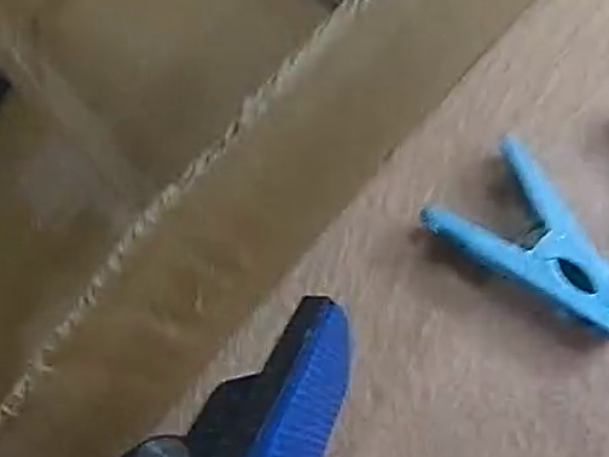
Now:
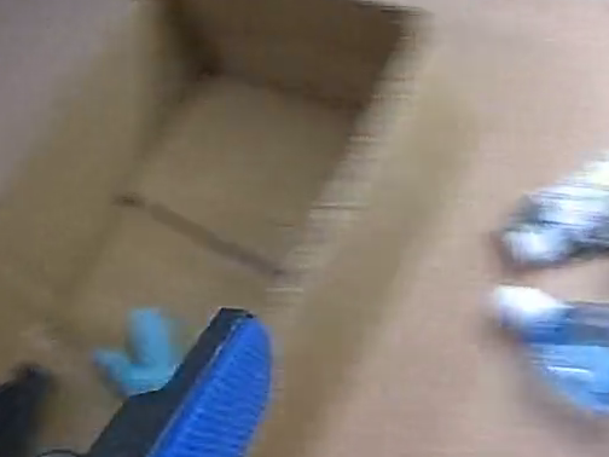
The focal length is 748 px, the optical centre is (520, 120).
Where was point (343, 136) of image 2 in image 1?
out of view
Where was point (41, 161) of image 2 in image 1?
out of view
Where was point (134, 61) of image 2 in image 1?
out of view
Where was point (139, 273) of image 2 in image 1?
out of view
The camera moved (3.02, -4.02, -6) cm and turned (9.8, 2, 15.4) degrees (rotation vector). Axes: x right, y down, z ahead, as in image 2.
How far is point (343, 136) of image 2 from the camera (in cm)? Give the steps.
In image 1: out of view, so can't triangulate
Depth: about 30.8 cm
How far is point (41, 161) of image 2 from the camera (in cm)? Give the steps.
In image 1: out of view, so can't triangulate
Depth: about 27.9 cm
